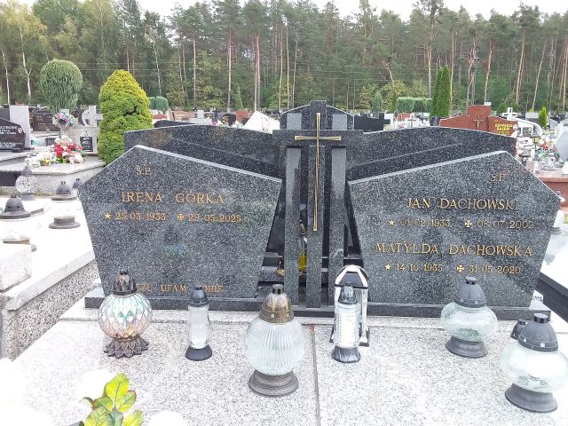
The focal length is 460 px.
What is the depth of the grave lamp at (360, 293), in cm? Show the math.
Edge pixels: (365, 271), (359, 345)
Actual size: about 26.8 cm
Apparent size = sqrt((365 - 359)^2 + (345 - 271)^2) = 74 px
Depth = focal length * actual size / apparent size = 460 * 26.8 / 74 = 166.6 cm
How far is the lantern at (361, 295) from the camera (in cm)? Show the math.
Edge pixels: (365, 271), (359, 345)
Actual size: about 26.9 cm
Apparent size = sqrt((365 - 359)^2 + (345 - 271)^2) = 74 px
Depth = focal length * actual size / apparent size = 460 * 26.9 / 74 = 167.2 cm
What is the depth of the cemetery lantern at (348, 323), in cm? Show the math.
Edge pixels: (347, 283), (347, 363)
Actual size: about 26.6 cm
Apparent size = 363 - 283 = 80 px
Depth = focal length * actual size / apparent size = 460 * 26.6 / 80 = 152.9 cm
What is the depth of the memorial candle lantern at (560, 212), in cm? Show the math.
Edge pixels: (558, 190), (553, 234)
Actual size: about 28.4 cm
Apparent size = sqrt((558 - 553)^2 + (234 - 190)^2) = 44 px
Depth = focal length * actual size / apparent size = 460 * 28.4 / 44 = 296.9 cm
